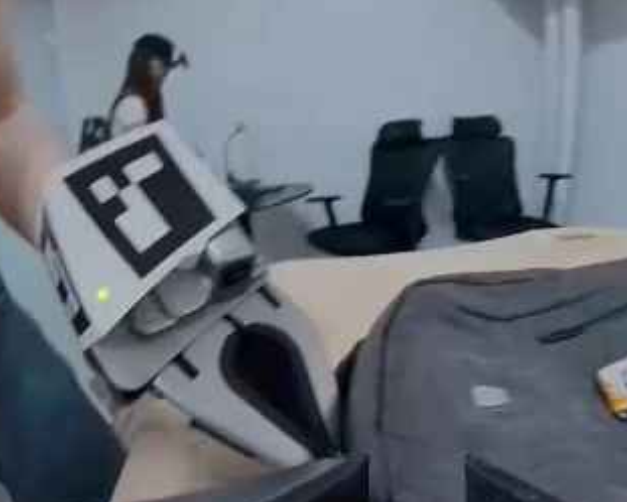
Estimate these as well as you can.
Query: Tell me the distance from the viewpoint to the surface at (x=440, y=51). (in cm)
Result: 162.6 centimetres.
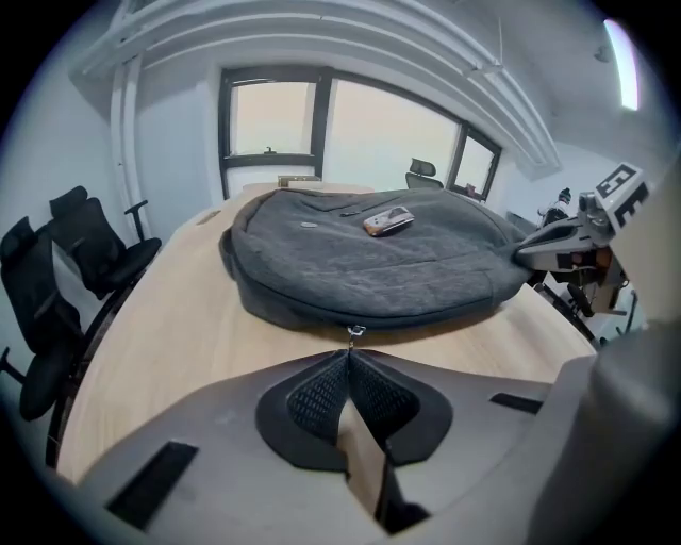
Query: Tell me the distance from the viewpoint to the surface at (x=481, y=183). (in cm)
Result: 171.8 centimetres.
